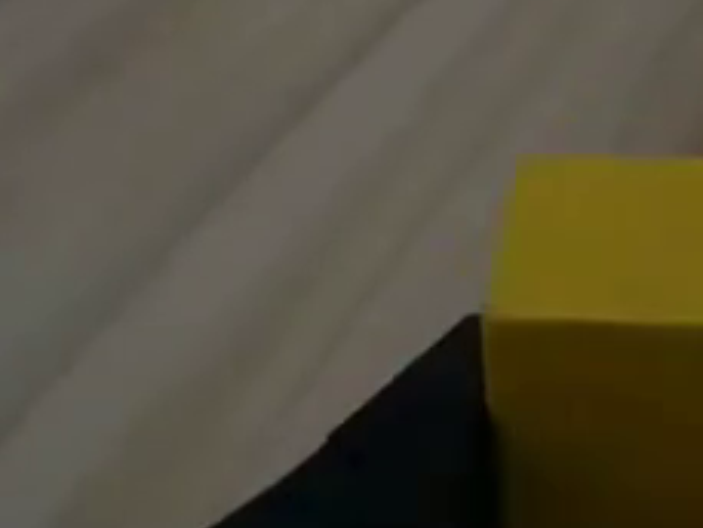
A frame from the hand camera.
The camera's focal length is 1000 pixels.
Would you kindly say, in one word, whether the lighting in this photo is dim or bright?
Dim
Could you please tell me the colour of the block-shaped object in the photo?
The block-shaped object is yellow.
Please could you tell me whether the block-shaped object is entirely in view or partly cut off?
It is partly cut off by the edge of the photo.
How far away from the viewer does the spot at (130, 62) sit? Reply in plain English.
The depth is 35.1 centimetres.
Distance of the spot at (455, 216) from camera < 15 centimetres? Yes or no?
No.
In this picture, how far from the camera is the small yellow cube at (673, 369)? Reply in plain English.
About 7.8 centimetres from the camera.
